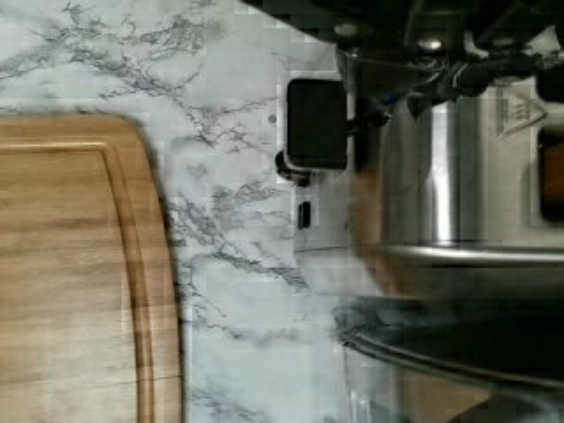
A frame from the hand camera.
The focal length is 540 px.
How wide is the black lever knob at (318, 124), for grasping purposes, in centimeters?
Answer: 2.5 centimeters
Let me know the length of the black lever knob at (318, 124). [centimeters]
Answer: 3.8 centimeters
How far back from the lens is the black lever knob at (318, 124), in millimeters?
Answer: 227 millimeters
